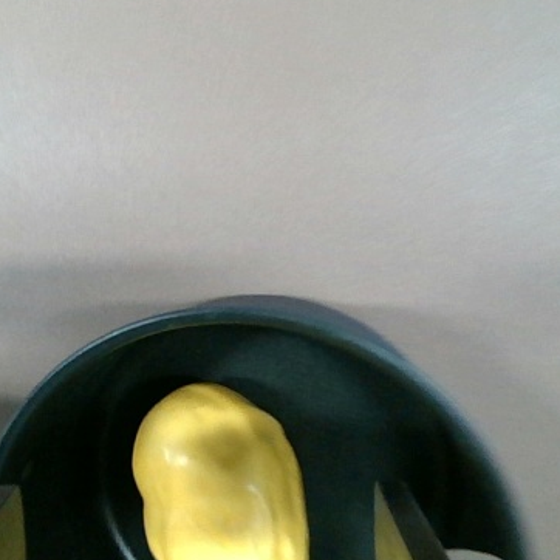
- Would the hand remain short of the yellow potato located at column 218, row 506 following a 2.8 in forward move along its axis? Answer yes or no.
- no
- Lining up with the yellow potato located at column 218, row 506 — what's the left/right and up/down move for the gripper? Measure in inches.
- right: 0.2 in, then down: 1.0 in
